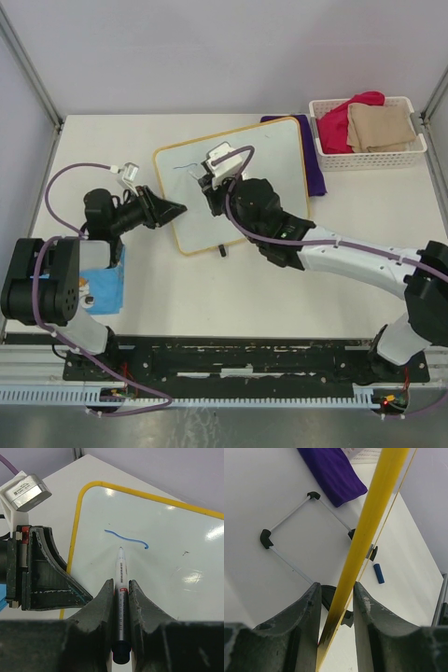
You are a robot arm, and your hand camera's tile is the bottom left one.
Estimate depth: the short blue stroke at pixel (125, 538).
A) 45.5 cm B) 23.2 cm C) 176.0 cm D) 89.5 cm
B
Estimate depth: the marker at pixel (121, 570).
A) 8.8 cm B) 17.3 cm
B
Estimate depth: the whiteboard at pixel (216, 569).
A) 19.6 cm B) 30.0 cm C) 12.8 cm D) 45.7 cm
A
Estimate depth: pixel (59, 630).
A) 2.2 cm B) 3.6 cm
B
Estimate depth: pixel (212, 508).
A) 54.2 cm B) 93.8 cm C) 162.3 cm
A
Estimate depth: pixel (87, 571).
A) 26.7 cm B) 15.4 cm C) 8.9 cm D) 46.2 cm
A
